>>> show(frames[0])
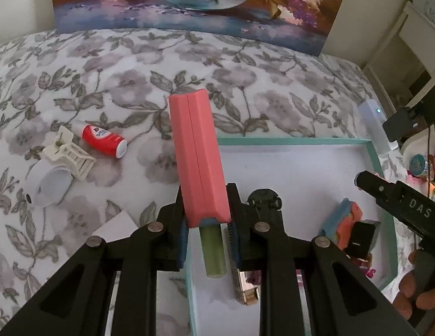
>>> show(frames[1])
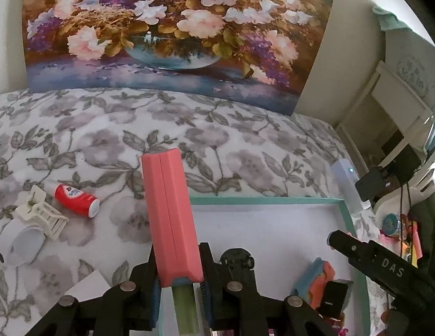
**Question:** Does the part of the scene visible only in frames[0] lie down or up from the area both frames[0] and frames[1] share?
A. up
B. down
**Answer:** B

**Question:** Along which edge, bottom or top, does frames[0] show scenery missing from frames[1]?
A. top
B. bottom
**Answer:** B

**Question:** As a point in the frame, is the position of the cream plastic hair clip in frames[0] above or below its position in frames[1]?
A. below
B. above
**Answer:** B

